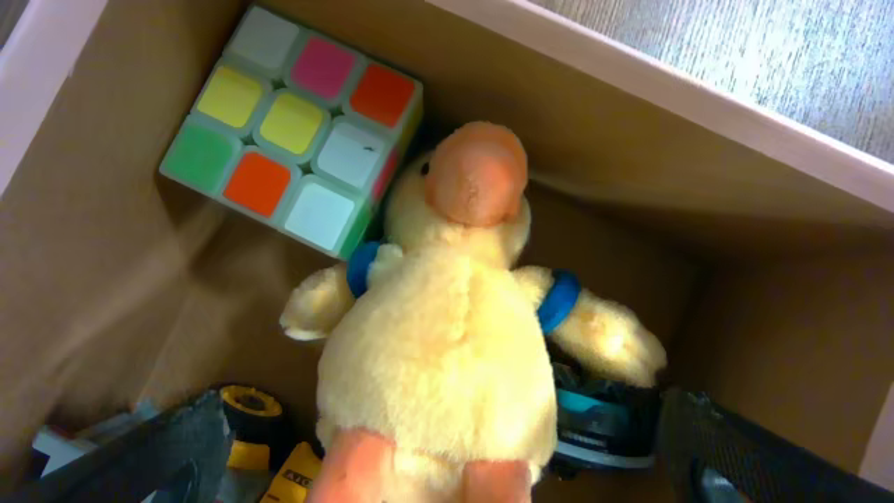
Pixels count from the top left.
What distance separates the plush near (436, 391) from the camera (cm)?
10.0 cm.
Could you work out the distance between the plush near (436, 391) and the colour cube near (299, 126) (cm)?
8.2 cm.
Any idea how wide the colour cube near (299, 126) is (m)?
0.059 m.
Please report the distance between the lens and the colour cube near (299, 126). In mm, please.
128 mm.
